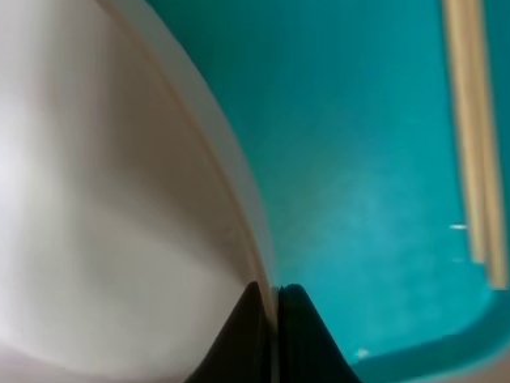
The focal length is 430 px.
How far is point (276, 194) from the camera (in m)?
0.20
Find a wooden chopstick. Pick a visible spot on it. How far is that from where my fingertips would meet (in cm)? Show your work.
Where the fingertips would meet: at (271, 303), depth ≈ 9.5 cm
Wooden chopstick: at (464, 80), depth ≈ 18.4 cm
Forward = object depth − fingertip depth = 18.4 − 9.5 = 8.9 cm
Right of the fingertips ≈ 8.3 cm
Down from the fingertips ≈ -6.5 cm
Total distance = √(forward² + right² + down²) = √(8.9² + 8.3² + (-6.5)²) = 13.8 cm
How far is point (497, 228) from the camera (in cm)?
21.5
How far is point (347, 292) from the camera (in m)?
0.23
